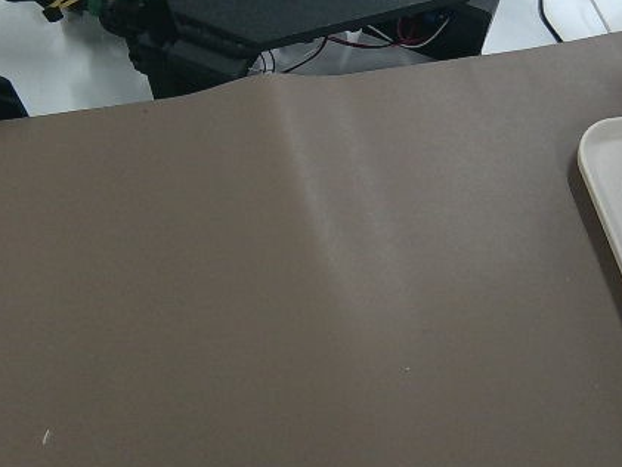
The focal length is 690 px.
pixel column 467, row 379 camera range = 38.6 centimetres.
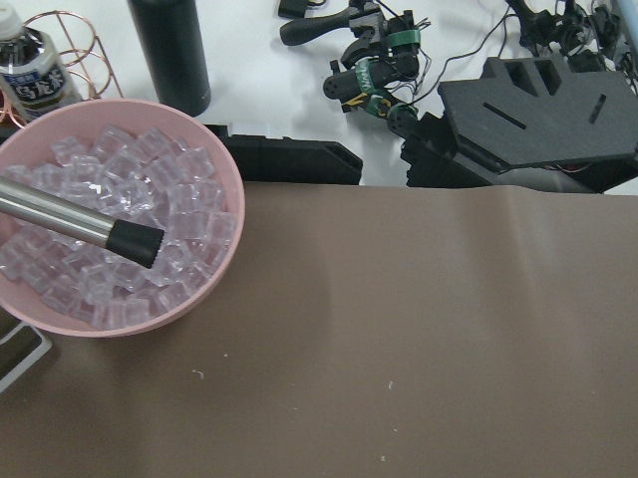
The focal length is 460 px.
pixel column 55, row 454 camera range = 36.0 centimetres.
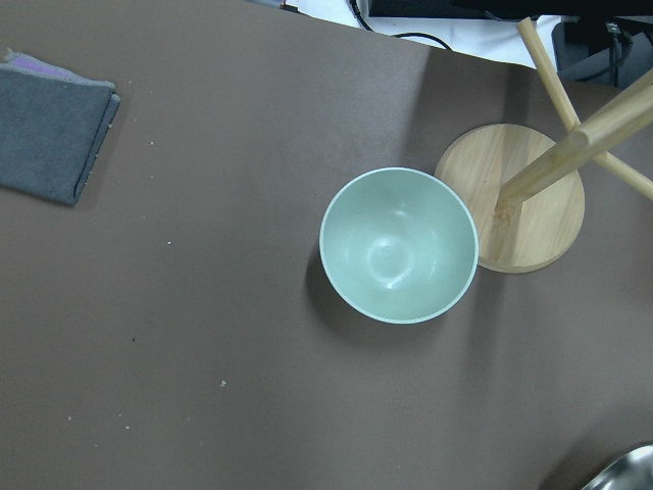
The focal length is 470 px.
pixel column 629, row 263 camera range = 46.1 centimetres.
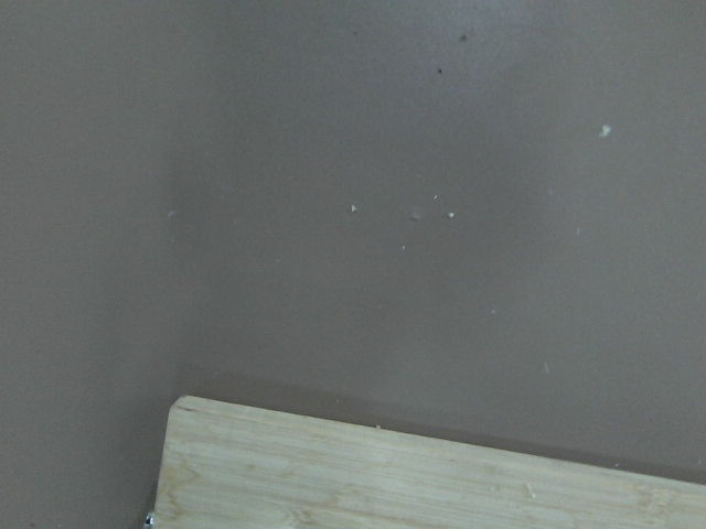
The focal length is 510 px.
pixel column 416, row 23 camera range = 26.1 centimetres.
